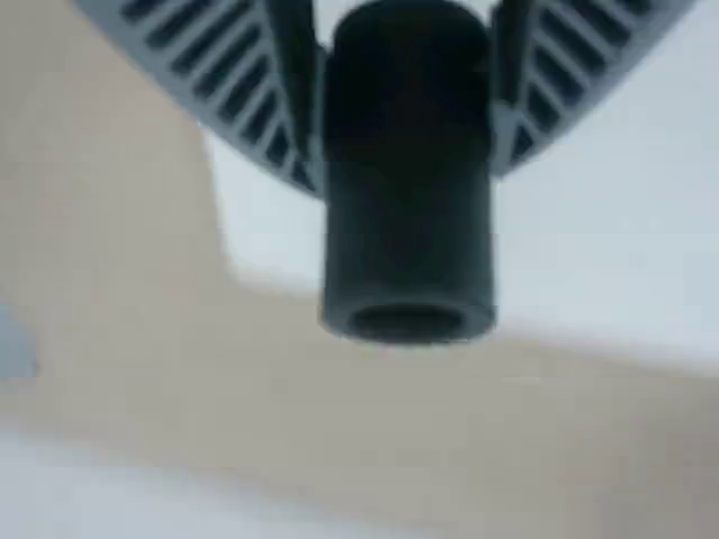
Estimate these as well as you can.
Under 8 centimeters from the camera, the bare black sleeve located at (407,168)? No
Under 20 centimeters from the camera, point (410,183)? Yes
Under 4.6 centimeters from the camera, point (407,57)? No
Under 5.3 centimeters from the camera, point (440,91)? No
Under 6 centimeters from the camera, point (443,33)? No
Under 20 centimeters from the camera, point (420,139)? Yes
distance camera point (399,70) About 10.7 centimeters
